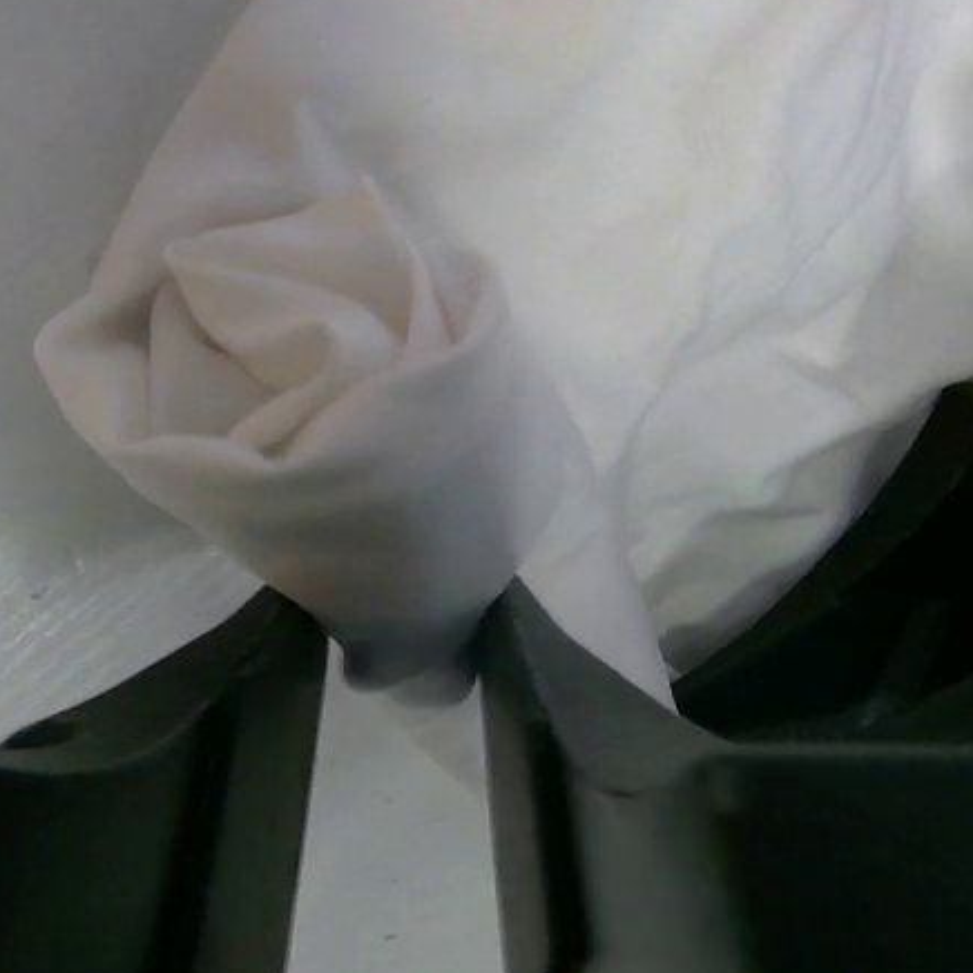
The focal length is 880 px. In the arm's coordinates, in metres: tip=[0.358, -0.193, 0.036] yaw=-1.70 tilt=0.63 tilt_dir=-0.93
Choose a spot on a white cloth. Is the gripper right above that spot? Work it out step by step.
White cloth: at (737, 168)
Where the gripper would land: (403, 578)
Offset right in the image: about 0.073 m
Offset up in the image: about 0.062 m
Image right, in the arm's axes = (cos(yaw), sin(yaw)) = (cos(-1.70), sin(-1.70)) = (-0.129, -0.992)
Image up, in the arm's axes = (-sin(yaw), cos(yaw)) = (0.992, -0.129)
Move = offset right * image right + offset up * image up = 0.073 * (-0.129, -0.992) + 0.062 * (0.992, -0.129) = (0.052, -0.080) m
Target = tip + move = (0.358, -0.193) + (0.052, -0.080) = (0.410, -0.273) m
Distance to move = sqrt(0.052^2 + (-0.080)^2) = 0.095 m
Lined up (within 0.02 m)? 0.095 >= 0.02, so no
